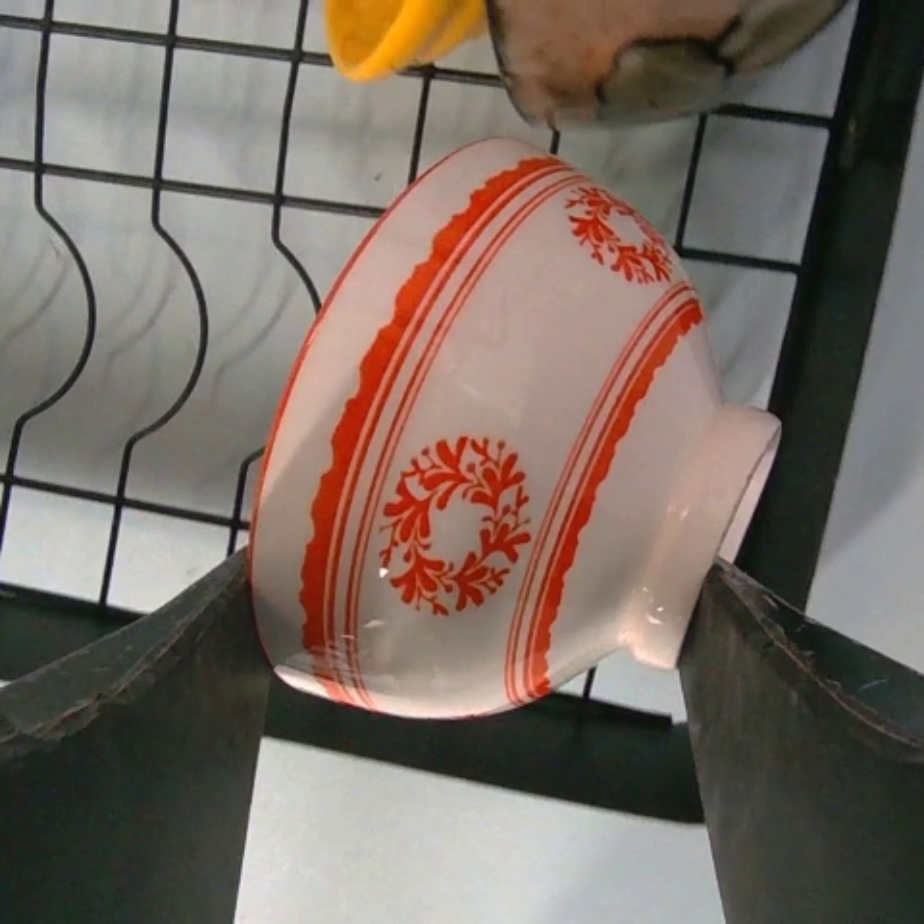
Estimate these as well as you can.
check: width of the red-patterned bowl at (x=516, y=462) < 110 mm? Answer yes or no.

yes

